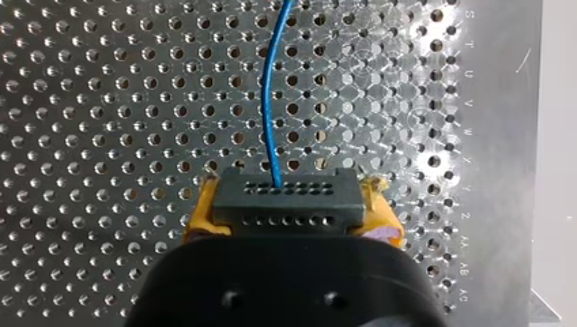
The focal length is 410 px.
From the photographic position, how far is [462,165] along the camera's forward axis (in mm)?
305

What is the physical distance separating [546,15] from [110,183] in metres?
0.343

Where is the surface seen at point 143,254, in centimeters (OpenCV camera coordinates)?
(-11.4, 6.1, 31.9)

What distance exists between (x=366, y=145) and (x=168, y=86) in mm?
154

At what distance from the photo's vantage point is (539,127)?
311 mm

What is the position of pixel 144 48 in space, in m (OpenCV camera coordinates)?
(-0.107, -0.093, 0.303)

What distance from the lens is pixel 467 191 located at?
12.11 inches

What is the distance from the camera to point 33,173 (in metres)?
0.307

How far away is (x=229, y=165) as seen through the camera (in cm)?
31.0

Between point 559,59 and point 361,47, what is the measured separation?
0.493 ft

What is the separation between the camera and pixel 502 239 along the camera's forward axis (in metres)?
0.311

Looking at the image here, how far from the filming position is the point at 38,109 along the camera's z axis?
0.304m

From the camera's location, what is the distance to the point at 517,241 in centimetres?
31.0

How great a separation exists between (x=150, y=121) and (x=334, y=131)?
0.138 meters

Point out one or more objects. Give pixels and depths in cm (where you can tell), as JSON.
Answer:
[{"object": "perforated table", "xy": [102, 102], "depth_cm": 30.4}, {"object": "black connector", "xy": [286, 198]}, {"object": "blue cable", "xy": [268, 102]}]
